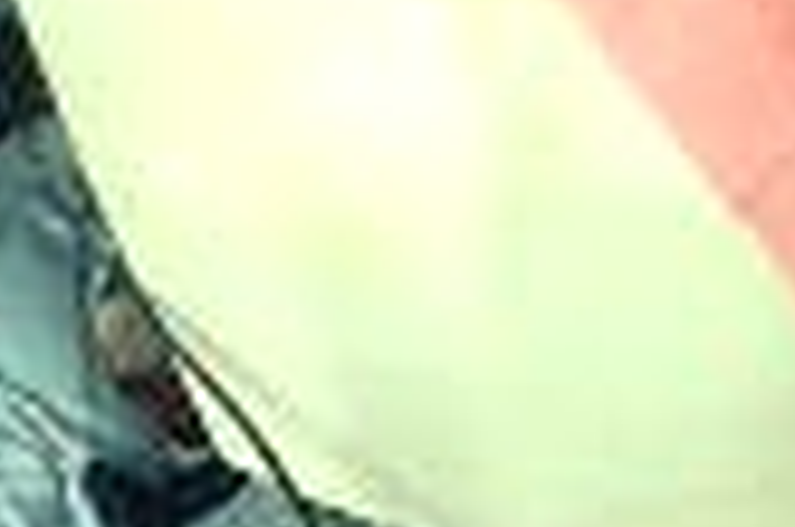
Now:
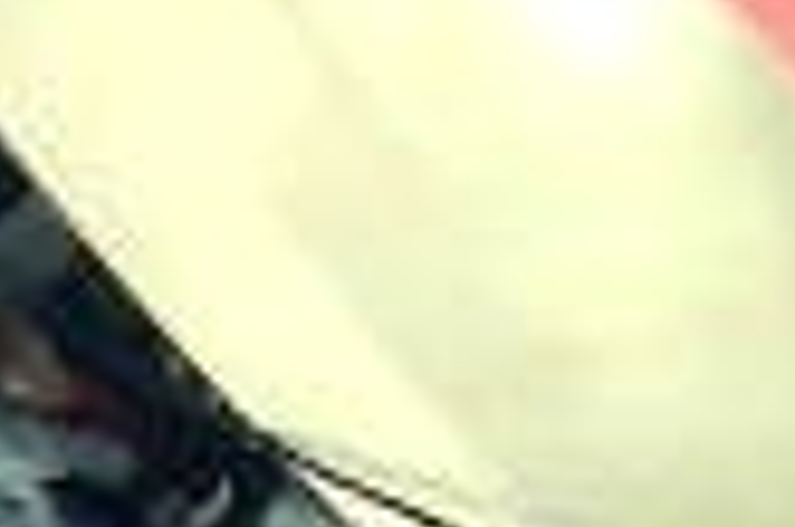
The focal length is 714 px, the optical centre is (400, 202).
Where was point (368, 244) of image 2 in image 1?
[214, 83]
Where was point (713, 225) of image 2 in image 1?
[475, 99]
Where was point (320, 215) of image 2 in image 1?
[184, 47]
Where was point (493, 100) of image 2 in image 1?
out of view
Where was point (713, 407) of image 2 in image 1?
[482, 345]
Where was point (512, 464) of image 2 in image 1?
[316, 374]
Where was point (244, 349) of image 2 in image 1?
[131, 192]
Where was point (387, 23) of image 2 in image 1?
out of view
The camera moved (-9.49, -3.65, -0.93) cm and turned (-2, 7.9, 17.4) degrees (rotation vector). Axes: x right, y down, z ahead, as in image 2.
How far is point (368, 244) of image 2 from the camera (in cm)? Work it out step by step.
In image 1: (214, 83)
Lens distortion: small
With the camera's turn undone = (214, 83) rotated by (2, -7.9, -17.4) degrees = (71, 131)
Disparity in x = 71 − 368 = -297 px
Pixels from centre = 71 − 400 = -329 px
Depth = (focal length × move right − pixels from centre × move ahead) / disparity = (714 × (-9.49) − (-329) × (-0.93)) / (-297) = (-6775.86 − 305.97) / (-297) = -7081.83 / (-297) = 23.8 cm
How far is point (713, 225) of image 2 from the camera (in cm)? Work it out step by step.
In image 1: (475, 99)
Lens distortion: too large to triangulate
Estimated depth ≈ 17.6 cm
